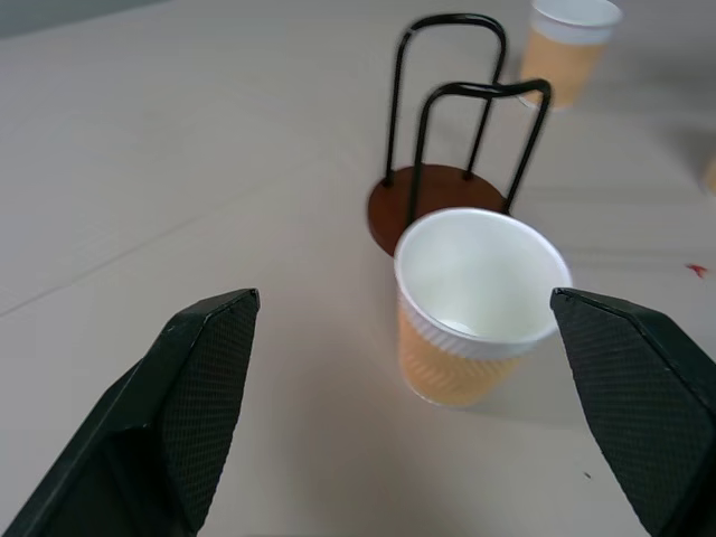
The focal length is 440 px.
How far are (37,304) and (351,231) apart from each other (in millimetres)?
205

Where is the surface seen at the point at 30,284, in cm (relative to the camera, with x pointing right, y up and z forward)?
(-21.1, -0.9, 28.0)

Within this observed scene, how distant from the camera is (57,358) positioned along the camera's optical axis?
0.813 ft

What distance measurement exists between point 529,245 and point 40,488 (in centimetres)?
18.5

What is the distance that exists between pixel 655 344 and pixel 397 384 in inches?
6.93

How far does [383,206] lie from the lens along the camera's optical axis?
31.8 cm

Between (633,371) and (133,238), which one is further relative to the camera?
(133,238)

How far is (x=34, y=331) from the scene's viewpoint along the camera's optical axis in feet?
0.848

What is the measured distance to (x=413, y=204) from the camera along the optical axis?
27.5 cm

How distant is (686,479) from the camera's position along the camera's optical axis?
0.204 ft

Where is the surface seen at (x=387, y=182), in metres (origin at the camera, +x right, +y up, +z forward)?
(0.022, 0.065, 0.328)

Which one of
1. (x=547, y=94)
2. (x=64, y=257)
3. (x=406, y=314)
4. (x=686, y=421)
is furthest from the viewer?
(x=64, y=257)

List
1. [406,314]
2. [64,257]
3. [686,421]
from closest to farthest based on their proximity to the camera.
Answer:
1. [686,421]
2. [406,314]
3. [64,257]

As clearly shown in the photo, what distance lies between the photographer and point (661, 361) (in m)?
0.067

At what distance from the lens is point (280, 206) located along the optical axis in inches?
12.83

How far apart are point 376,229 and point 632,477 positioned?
0.241 metres

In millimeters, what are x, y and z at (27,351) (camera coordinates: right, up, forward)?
(-191, -47, 250)

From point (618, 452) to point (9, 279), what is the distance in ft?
1.124

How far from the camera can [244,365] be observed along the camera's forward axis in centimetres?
9.5

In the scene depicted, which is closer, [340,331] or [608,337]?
[608,337]

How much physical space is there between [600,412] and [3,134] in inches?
19.34

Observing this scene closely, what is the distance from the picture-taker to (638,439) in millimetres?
73

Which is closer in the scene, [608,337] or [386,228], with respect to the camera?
[608,337]
